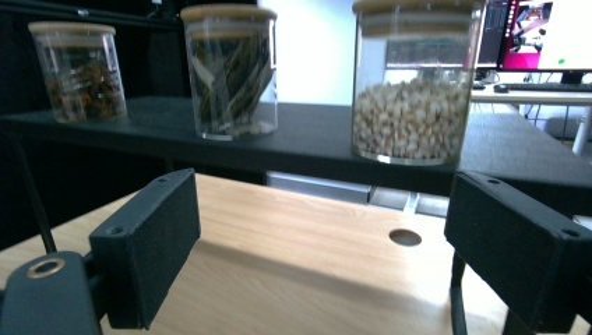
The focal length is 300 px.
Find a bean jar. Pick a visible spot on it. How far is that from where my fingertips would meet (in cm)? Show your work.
Where the fingertips would meet: pixel (319, 184), depth ≈ 11.2 cm
Bean jar: pixel (412, 84), depth ≈ 14.8 cm
Ahead = object depth - fingertip depth = 14.8 - 11.2 = 3.6 cm
Right of the fingertips ≈ 4.9 cm
Down from the fingertips ≈ -4.7 cm
Total distance = √(ahead² + right² + down²) = √(3.6² + 4.9² + (-4.7)²) = 7.7 cm
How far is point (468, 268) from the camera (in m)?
0.41
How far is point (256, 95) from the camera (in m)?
0.21
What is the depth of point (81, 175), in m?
1.24
